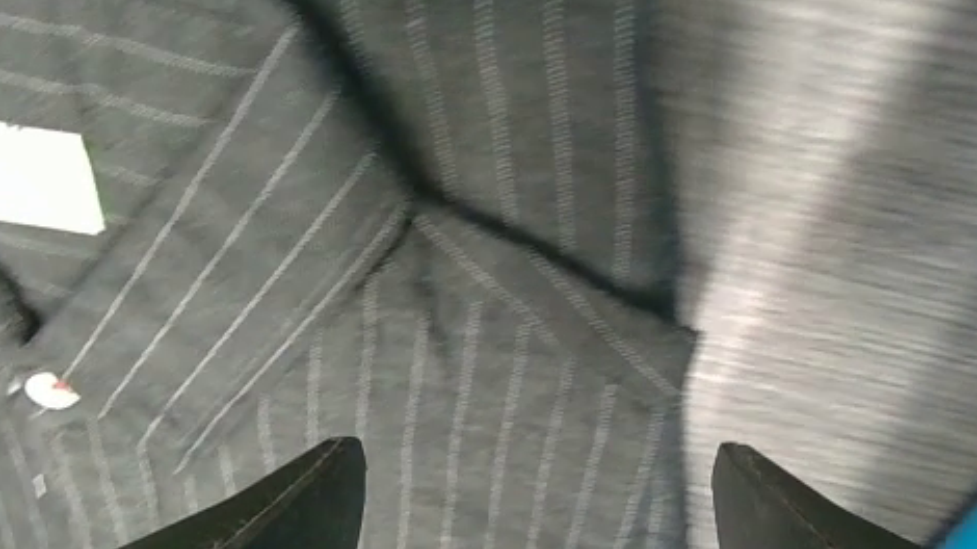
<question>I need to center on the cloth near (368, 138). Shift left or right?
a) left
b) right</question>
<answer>a</answer>
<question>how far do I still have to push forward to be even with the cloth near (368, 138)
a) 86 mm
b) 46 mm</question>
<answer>b</answer>
